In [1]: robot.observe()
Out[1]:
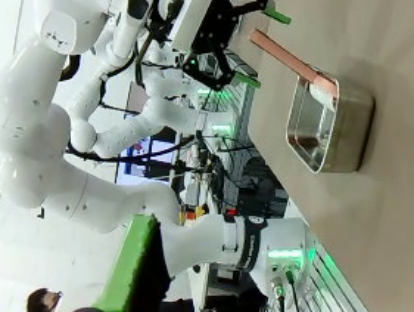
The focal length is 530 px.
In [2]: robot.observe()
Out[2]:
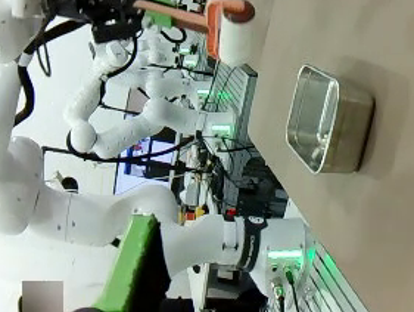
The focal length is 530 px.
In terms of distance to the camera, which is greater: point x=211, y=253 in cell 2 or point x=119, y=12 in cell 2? Point x=211, y=253 in cell 2.
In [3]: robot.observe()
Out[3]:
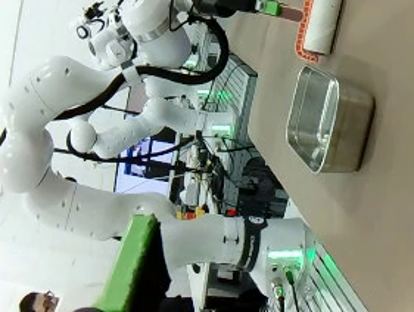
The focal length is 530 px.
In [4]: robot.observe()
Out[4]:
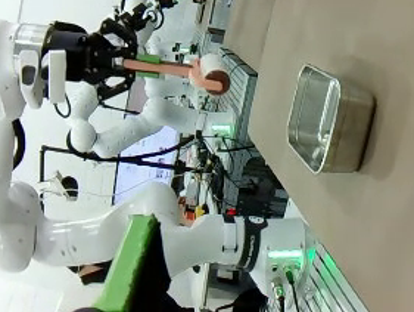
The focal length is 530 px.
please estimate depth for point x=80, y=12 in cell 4 About 4.496 m.
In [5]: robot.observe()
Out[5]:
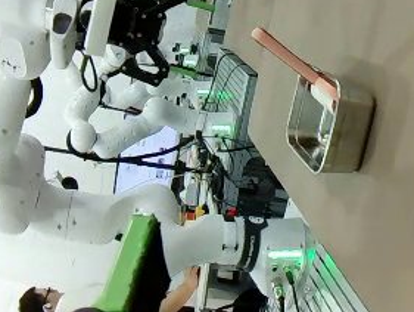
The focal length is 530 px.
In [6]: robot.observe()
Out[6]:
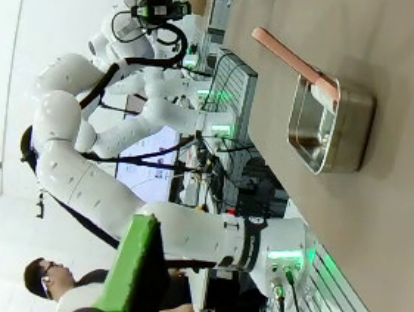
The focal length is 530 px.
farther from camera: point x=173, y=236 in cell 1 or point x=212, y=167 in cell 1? Point x=212, y=167 in cell 1.
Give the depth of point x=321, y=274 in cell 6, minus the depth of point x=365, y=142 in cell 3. 0.435 m.
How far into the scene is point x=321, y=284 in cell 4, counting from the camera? About 1.094 m.
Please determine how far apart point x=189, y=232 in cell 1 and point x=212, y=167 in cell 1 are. About 1.353 m.
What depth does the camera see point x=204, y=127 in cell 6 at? About 2.303 m.
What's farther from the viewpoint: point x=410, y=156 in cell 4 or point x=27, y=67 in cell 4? Point x=27, y=67 in cell 4.
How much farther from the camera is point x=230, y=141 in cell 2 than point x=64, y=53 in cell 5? 1.593 m.
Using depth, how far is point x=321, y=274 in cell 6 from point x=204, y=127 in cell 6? About 1.284 m.
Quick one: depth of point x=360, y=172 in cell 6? About 0.676 m.
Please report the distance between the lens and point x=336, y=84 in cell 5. About 0.663 m.
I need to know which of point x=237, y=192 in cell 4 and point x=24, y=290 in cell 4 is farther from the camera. Point x=24, y=290 in cell 4.
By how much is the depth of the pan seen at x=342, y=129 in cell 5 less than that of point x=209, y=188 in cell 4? 1.867 m.
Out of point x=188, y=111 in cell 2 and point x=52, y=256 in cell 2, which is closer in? Point x=188, y=111 in cell 2.
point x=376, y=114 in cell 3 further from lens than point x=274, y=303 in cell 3 No.
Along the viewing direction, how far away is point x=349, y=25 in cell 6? About 0.769 m.
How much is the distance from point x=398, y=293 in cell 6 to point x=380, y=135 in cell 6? About 0.197 m.
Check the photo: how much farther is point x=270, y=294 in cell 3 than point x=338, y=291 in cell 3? About 0.208 m.
